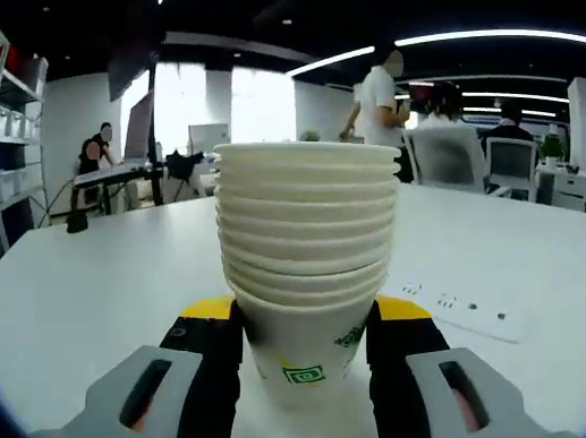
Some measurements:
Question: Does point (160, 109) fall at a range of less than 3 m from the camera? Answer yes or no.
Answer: no

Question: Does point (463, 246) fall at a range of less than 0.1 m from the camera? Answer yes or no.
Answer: no

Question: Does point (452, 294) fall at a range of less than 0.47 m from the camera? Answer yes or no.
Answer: yes

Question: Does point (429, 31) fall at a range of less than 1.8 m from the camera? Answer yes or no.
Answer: no

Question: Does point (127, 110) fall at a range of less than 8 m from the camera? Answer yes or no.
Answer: yes

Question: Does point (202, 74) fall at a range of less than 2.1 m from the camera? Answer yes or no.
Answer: no

